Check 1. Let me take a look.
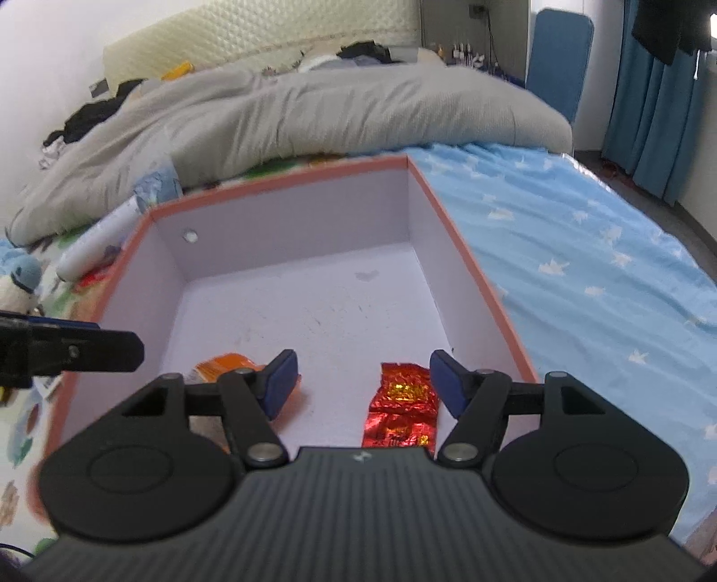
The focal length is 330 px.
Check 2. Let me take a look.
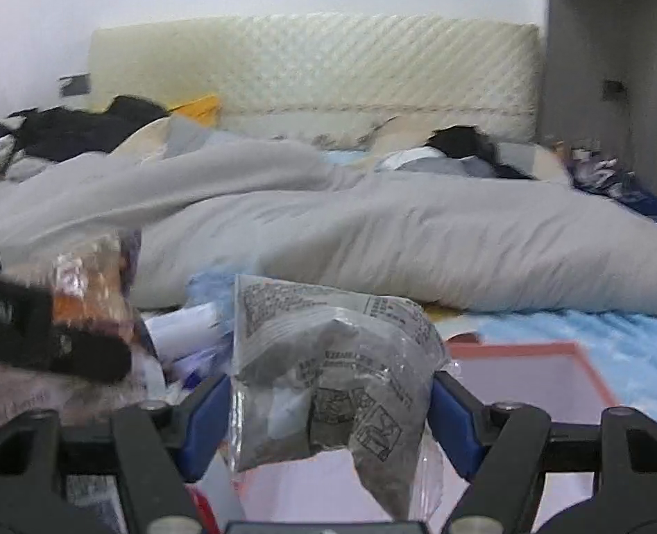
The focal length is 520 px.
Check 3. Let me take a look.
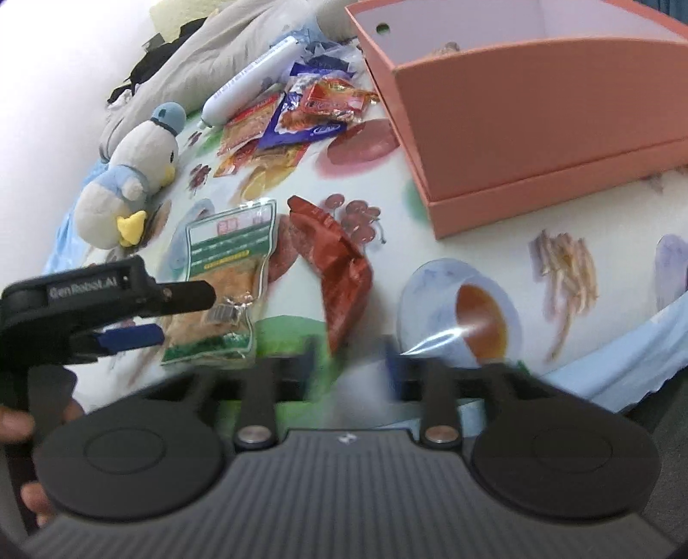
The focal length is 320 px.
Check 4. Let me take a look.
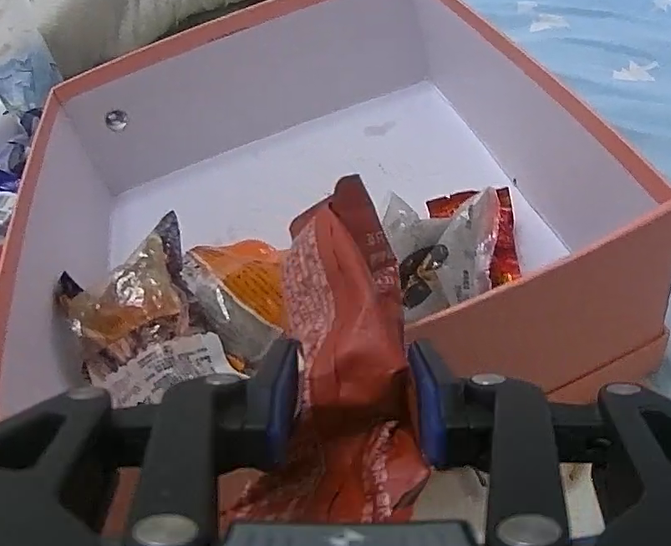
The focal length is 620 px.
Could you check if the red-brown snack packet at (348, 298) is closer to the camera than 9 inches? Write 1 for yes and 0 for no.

1

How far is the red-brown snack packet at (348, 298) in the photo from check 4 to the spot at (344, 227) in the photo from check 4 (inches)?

Estimated: 0.9 inches.

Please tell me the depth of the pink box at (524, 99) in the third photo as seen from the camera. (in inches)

I'd estimate 5.0 inches.

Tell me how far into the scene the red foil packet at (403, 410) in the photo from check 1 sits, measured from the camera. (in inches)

Its depth is about 9.3 inches.

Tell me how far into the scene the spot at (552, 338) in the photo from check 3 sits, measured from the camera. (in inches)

Close to 5.7 inches.

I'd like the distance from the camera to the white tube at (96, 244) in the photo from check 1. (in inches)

The white tube at (96, 244) in the photo from check 1 sits about 16.4 inches away.

